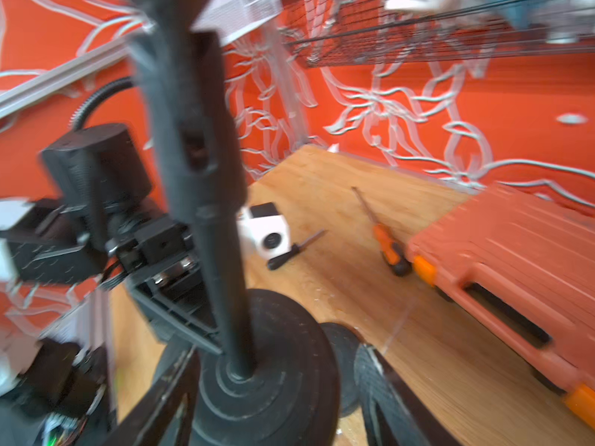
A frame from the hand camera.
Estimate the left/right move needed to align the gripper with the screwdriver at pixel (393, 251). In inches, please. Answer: 7.3 right
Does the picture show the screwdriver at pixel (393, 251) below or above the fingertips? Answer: above
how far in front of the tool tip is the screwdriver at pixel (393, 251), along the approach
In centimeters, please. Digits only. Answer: 28.7
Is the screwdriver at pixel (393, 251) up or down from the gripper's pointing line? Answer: down
